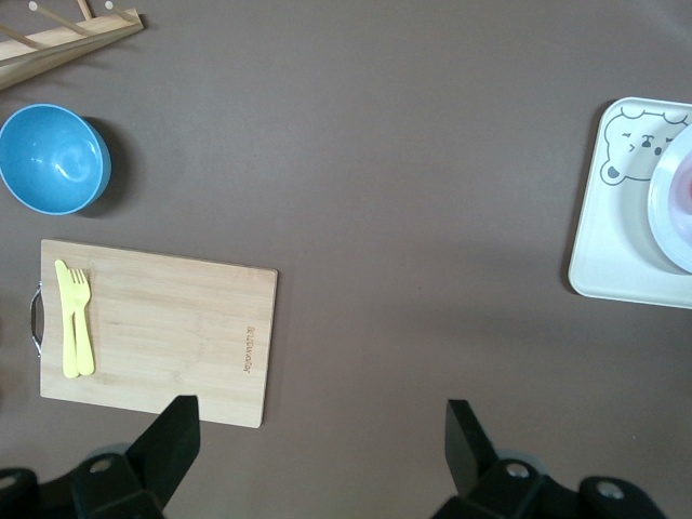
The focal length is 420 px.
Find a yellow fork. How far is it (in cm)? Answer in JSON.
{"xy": [82, 294], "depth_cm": 58.4}
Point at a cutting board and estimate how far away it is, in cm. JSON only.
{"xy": [181, 324], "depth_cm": 59.4}
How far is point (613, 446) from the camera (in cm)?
62.7
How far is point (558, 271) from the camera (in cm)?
58.8
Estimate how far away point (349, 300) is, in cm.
59.7
